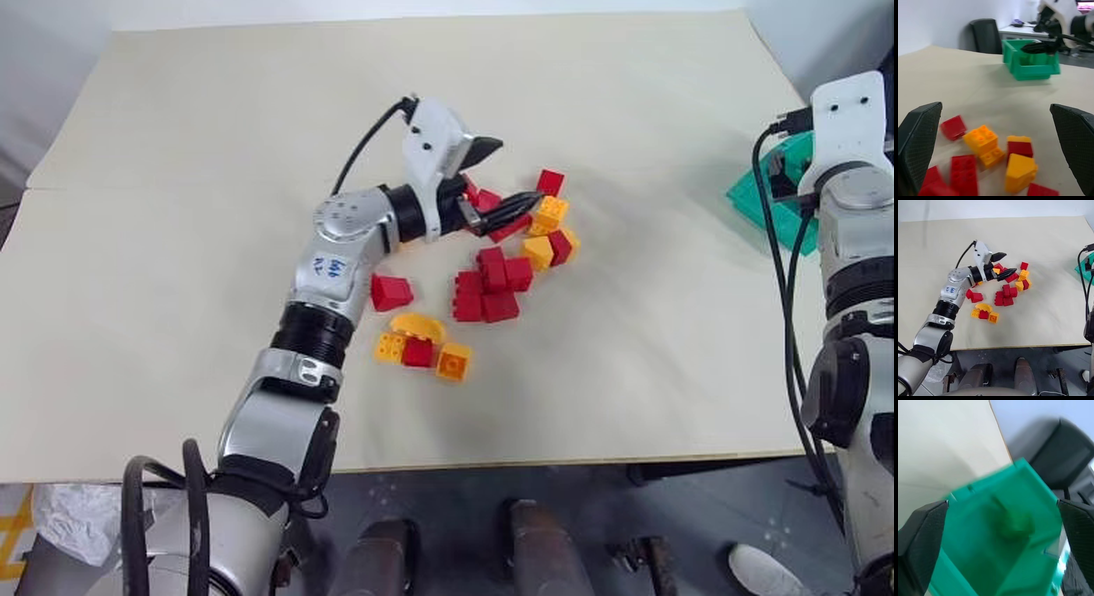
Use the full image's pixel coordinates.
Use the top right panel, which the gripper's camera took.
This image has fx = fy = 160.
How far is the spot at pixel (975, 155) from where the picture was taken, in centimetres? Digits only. 24.2
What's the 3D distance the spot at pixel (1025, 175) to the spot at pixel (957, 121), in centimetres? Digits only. 14.7
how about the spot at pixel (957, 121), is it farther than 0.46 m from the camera no
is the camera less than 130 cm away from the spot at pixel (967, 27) yes
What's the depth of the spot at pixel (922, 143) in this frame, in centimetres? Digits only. 6.8
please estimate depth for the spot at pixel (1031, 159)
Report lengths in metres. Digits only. 0.204
